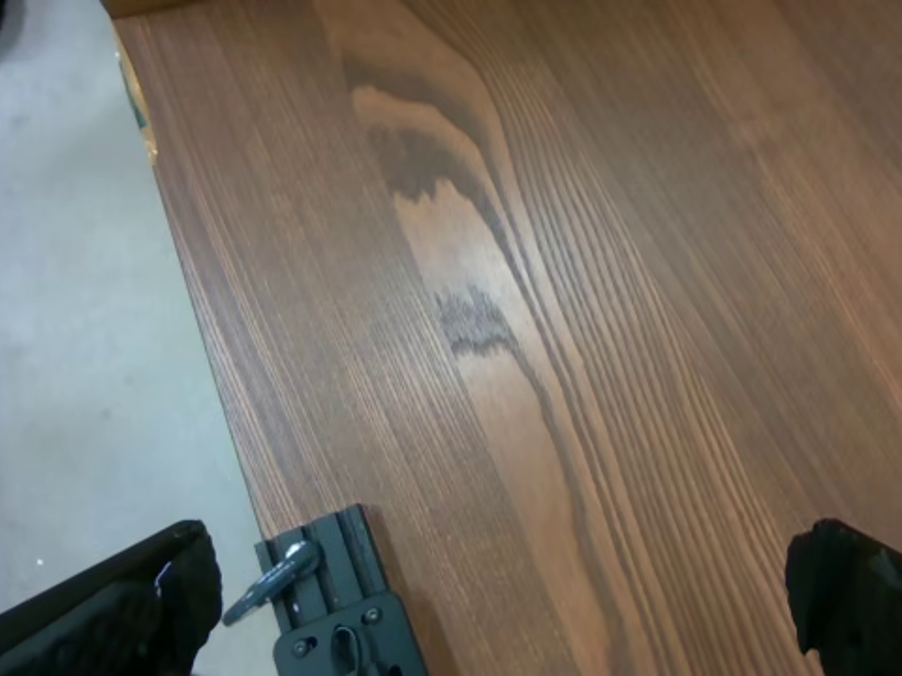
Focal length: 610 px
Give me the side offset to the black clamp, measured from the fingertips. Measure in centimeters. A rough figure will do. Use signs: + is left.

10

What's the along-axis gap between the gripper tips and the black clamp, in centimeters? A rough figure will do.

16

